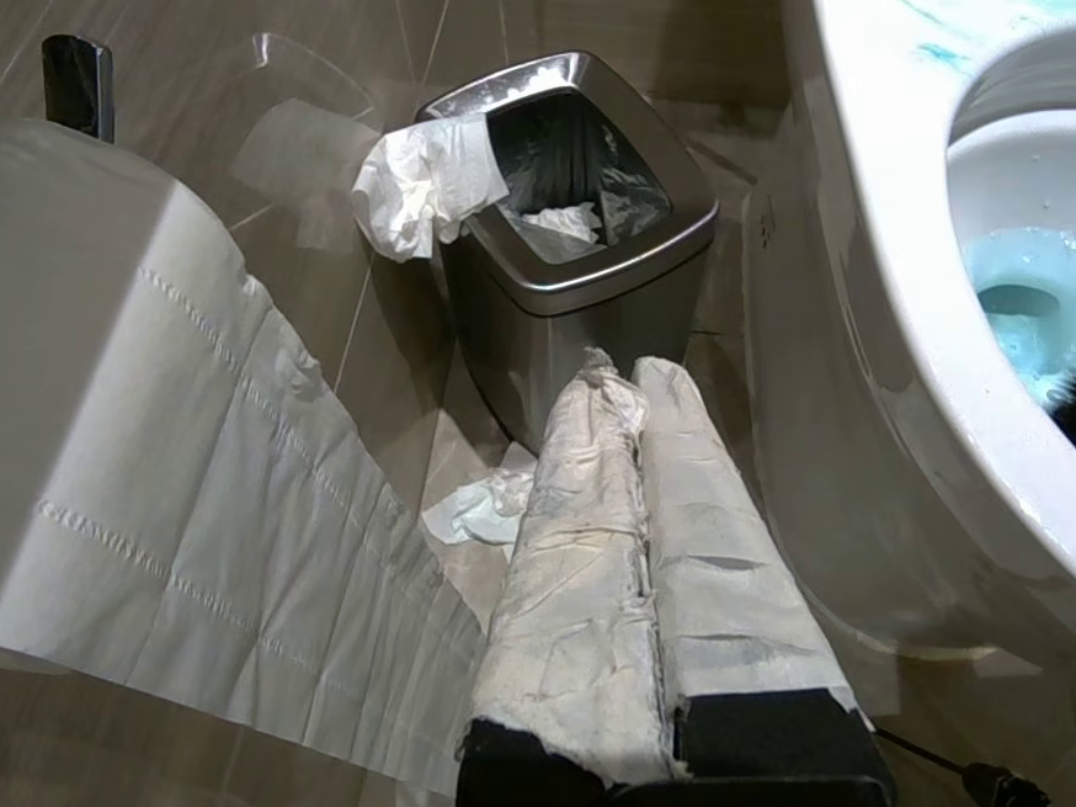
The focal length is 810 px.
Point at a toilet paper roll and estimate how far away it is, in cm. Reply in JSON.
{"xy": [8, 385], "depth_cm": 14.6}
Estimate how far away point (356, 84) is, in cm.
52.9
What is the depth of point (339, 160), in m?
0.512
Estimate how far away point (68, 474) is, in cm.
15.0
